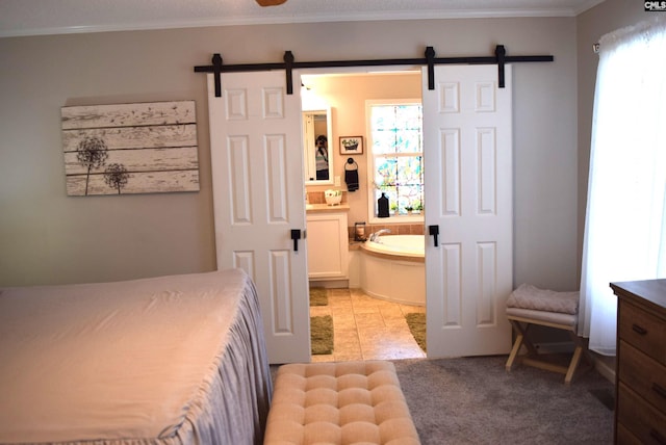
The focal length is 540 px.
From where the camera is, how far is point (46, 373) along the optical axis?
1604mm

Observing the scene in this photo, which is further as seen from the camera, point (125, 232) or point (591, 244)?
point (125, 232)

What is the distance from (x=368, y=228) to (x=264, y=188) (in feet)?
8.82

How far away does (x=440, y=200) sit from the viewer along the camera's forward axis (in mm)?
3693

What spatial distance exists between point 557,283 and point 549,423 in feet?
4.01

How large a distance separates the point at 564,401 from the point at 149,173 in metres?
2.99

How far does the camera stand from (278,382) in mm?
2338

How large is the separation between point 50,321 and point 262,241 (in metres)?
1.76

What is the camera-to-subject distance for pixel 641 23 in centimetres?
276

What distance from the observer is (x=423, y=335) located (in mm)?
4320

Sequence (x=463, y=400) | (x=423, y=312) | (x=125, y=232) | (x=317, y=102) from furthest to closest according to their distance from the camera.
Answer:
(x=317, y=102)
(x=423, y=312)
(x=125, y=232)
(x=463, y=400)

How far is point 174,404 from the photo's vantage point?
1381 millimetres

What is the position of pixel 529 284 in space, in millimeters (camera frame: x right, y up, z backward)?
(1376, -434, -3779)

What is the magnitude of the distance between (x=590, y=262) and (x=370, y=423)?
191 centimetres

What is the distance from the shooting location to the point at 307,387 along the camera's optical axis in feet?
7.59

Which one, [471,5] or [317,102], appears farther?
[317,102]

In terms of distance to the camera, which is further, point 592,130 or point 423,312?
point 423,312

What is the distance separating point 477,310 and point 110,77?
118 inches

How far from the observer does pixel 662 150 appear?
8.58 ft

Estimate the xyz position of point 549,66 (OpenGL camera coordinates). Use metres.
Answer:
(1.47, 1.06, -3.66)

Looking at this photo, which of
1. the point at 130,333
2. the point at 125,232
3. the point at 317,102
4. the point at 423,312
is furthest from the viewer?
the point at 317,102

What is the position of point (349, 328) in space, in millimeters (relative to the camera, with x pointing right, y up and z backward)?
(138, -903, -4609)

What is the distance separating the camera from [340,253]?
5828 mm
